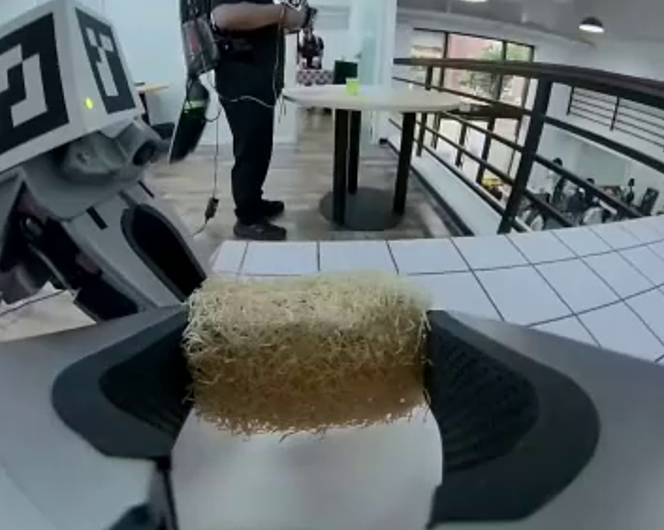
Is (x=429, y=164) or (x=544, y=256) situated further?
(x=429, y=164)

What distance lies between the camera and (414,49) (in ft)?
15.111

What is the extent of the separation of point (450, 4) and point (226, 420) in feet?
20.834

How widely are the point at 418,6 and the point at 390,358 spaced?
235.67 inches

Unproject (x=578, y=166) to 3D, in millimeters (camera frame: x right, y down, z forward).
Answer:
(6253, -2030, 5659)

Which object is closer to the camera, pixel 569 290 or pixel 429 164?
pixel 569 290

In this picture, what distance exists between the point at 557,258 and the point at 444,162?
6.538ft

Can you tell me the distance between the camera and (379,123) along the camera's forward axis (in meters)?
2.948

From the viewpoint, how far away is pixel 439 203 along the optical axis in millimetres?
1887

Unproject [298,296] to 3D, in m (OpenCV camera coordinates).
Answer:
(-0.010, 0.009, 0.087)

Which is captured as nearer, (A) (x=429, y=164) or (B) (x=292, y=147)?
(A) (x=429, y=164)

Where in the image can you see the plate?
(303, 502)

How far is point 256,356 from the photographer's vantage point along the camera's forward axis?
0.259 feet

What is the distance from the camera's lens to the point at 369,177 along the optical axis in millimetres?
2219

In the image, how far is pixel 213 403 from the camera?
0.277ft

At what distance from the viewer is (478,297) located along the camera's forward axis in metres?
0.230

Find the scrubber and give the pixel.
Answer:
(303,352)

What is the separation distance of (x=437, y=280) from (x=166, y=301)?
0.674 ft

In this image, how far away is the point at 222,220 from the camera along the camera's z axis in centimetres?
174.1
